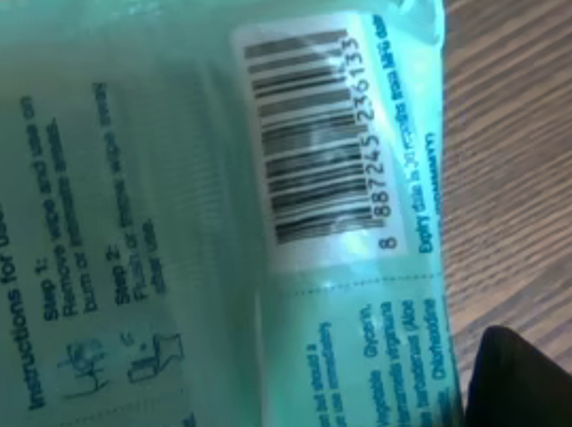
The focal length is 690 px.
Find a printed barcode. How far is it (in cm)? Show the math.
Location: (309, 86)
Endpoints: (300, 34), (334, 235)
Size in the image = √((334 - 300)² + (235 - 34)²) = 204 px
Physical size ≈ 2.3 cm
Distance from the camera = focal length · physical size / size in the image = 690 · 2.3 / 204 = 7.8 cm
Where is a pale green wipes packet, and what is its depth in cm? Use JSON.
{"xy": [105, 171], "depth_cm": 7.2}
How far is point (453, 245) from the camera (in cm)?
20.0
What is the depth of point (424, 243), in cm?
7.9
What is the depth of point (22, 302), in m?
0.071
